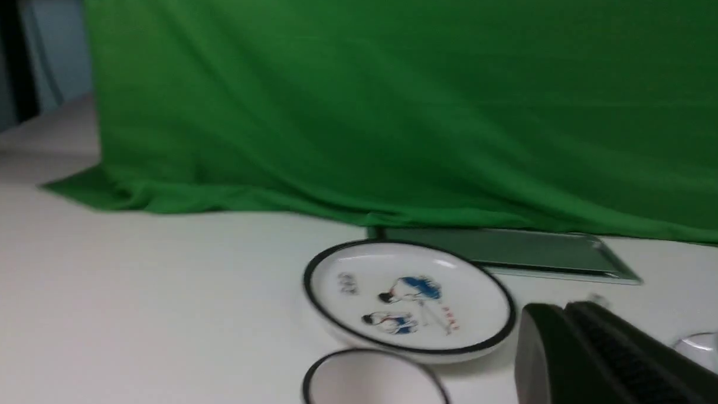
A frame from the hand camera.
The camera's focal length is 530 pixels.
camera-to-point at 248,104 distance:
62.3 centimeters
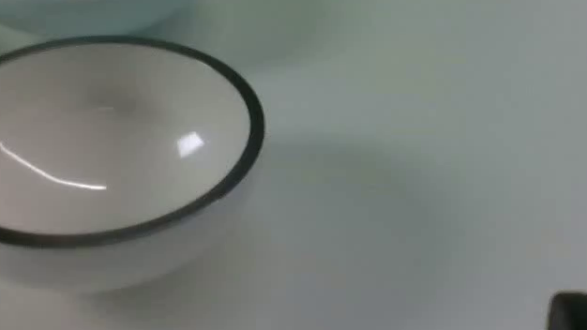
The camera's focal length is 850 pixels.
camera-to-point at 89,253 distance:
25.5 centimeters
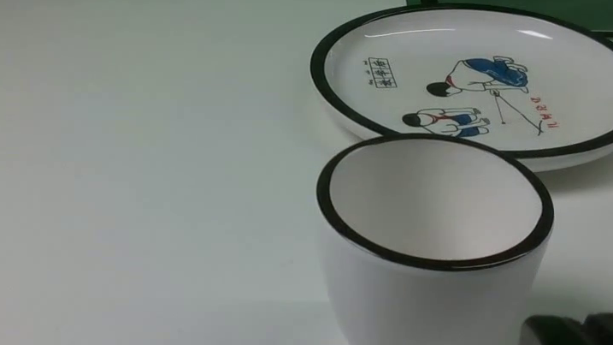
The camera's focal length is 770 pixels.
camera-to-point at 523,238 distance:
24.1 centimeters
